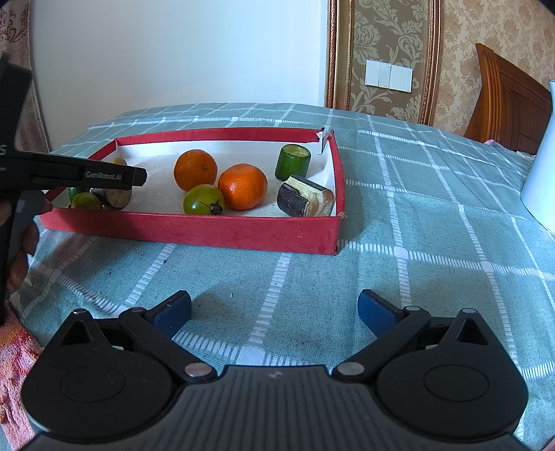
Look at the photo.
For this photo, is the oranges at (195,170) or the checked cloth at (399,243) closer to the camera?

checked cloth

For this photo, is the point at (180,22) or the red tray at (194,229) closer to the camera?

red tray at (194,229)

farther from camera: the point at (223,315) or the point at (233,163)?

point at (233,163)

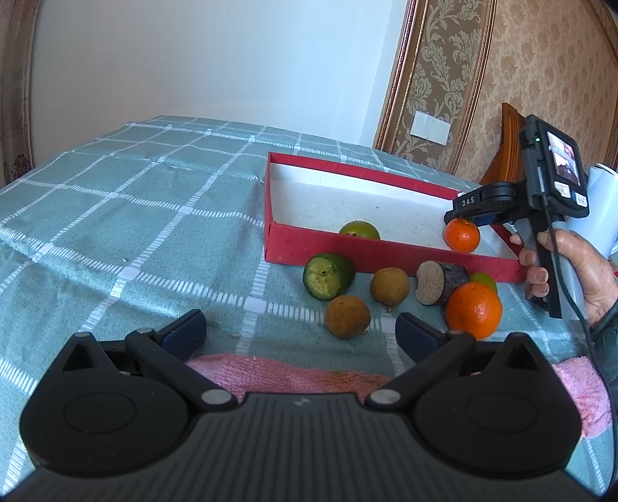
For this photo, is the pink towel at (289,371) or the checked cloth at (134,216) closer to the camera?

pink towel

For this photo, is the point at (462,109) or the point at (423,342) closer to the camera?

point at (423,342)

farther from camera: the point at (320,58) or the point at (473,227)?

point at (320,58)

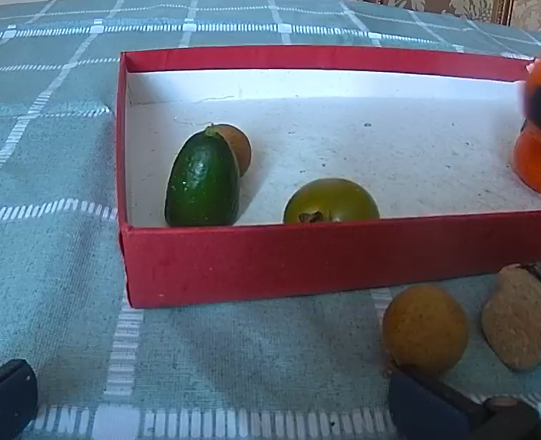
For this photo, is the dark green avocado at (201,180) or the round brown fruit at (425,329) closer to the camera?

round brown fruit

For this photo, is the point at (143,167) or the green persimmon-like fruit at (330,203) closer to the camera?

green persimmon-like fruit at (330,203)

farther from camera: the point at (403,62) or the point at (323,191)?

point at (403,62)

